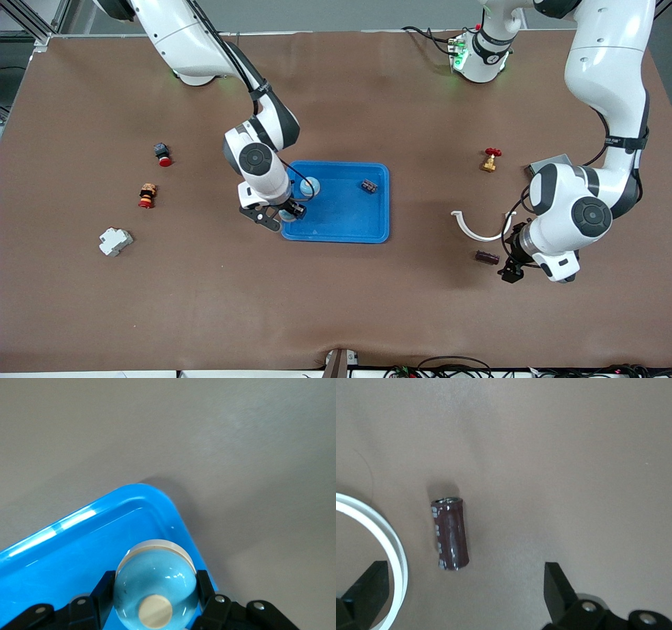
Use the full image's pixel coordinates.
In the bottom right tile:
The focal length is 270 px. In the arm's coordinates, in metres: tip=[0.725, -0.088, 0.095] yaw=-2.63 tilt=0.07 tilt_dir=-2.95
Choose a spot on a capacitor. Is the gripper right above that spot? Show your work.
Capacitor: at (450, 534)
Spot straight below the gripper: (466, 535)
Error right in the picture ≈ -0.014 m
Error up in the picture ≈ 0.003 m
Picture right, in the arm's axes = (cos(yaw), sin(yaw)) = (cos(-2.63), sin(-2.63)) = (-0.872, -0.490)
Picture up, in the arm's axes = (-sin(yaw), cos(yaw)) = (0.490, -0.872)
Move = error right × picture right + error up × picture up = -0.014 × (-0.872, -0.490) + 0.003 × (0.490, -0.872) = (0.014, 0.004) m
New position = tip + move = (0.725, -0.088) + (0.014, 0.004) = (0.739, -0.084) m
Length of the move = √(0.014² + 0.004²) = 0.015 m
Lined up (within 0.02 m)? 0.015 < 0.02, so yes
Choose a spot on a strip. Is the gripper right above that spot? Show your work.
Strip: at (364, 521)
Spot straight below the gripper: (466, 535)
Error right in the picture ≈ -0.089 m
Error up in the picture ≈ 0.017 m
Picture right, in the arm's axes = (cos(yaw), sin(yaw)) = (cos(-2.63), sin(-2.63)) = (-0.872, -0.490)
Picture up, in the arm's axes = (-sin(yaw), cos(yaw)) = (0.490, -0.872)
Move = error right × picture right + error up × picture up = -0.089 × (-0.872, -0.490) + 0.017 × (0.490, -0.872) = (0.086, 0.029) m
New position = tip + move = (0.725, -0.088) + (0.086, 0.029) = (0.811, -0.059) m
Length of the move = √(0.086² + 0.029²) = 0.091 m
Lined up (within 0.02 m)? 0.091 ≥ 0.02, so no
